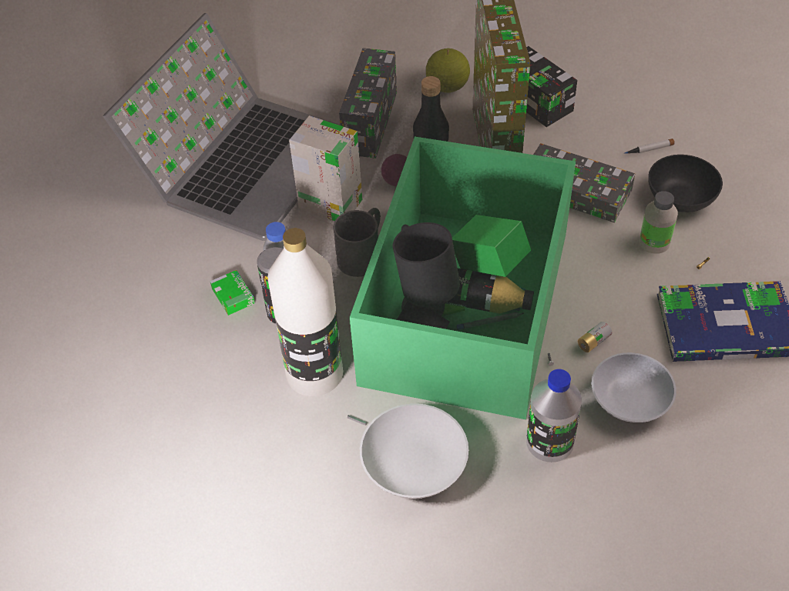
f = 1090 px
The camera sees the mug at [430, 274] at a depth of 1.57 m.
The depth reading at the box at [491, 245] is 1.60 m.
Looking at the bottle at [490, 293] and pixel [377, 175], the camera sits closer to the bottle at [490, 293].
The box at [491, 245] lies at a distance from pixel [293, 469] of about 0.43 m.
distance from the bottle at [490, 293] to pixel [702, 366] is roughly 0.34 m
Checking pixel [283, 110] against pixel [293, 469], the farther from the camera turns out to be pixel [283, 110].
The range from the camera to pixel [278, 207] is 1.89 m.
